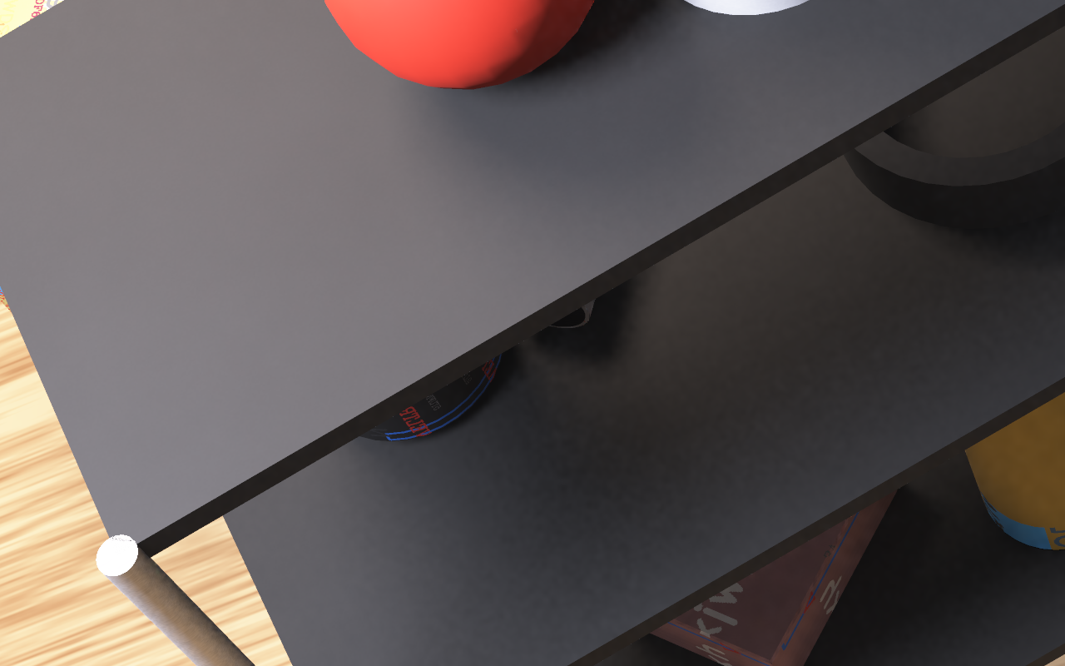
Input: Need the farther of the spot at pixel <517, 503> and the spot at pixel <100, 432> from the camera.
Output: spot at pixel <517, 503>
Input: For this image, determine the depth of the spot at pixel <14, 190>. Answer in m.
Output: 0.732
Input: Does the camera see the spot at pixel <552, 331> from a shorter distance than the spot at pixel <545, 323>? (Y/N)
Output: N.
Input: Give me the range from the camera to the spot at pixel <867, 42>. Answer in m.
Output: 0.678
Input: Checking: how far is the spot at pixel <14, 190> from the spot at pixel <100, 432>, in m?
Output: 0.080
